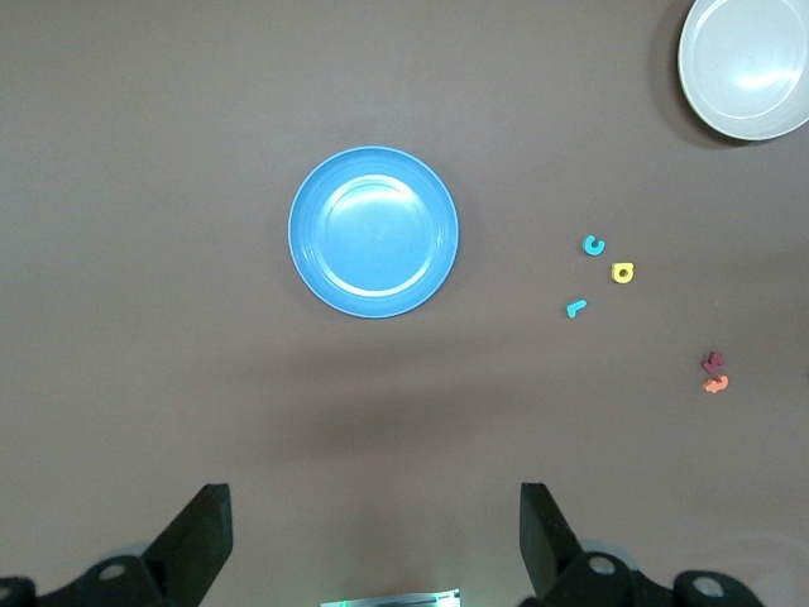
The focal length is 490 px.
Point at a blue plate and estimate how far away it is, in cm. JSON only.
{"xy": [372, 215], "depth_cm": 58.4}
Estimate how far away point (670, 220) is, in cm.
60.8
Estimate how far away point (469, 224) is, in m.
0.597
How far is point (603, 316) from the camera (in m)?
0.625
